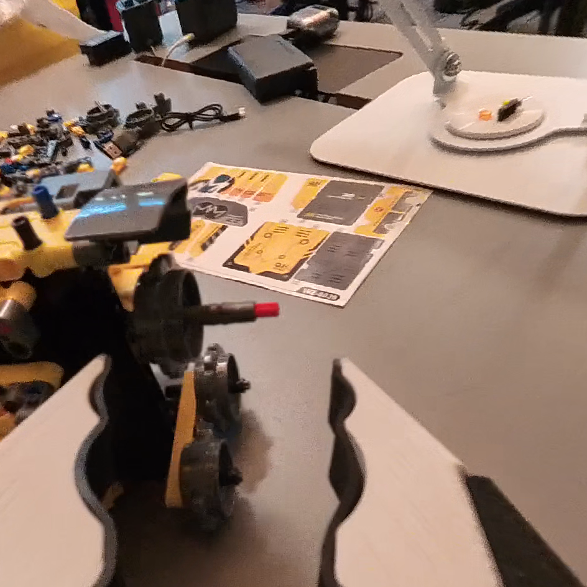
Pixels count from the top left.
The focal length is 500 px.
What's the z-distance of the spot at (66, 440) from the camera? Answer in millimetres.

89 millimetres

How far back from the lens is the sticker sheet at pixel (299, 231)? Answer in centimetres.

35.5 centimetres

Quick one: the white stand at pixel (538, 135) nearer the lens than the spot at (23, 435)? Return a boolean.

False

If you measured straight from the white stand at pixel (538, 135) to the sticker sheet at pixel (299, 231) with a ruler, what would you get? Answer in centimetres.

16.8 centimetres

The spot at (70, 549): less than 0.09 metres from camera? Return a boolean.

True

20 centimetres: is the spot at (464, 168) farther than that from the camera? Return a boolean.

True

